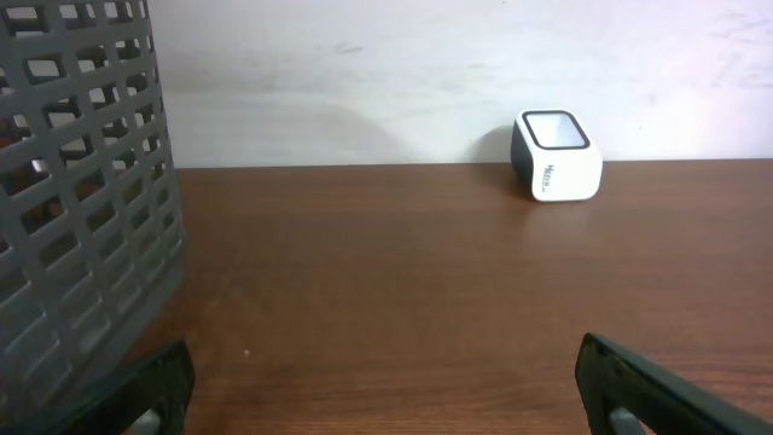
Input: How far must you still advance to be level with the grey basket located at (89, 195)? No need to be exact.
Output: 16 cm
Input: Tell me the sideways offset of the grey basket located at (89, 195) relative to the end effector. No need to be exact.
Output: left 19 cm
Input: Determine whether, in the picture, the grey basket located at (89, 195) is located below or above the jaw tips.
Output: above
